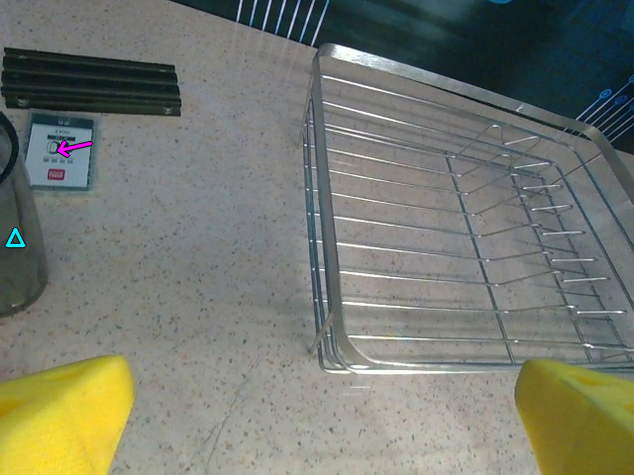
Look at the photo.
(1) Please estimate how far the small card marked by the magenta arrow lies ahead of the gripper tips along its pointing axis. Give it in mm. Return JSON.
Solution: {"value_mm": 255}
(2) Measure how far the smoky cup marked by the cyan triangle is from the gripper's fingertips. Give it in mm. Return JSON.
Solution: {"value_mm": 198}
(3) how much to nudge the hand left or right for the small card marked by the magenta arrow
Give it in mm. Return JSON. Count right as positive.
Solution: {"right_mm": -228}
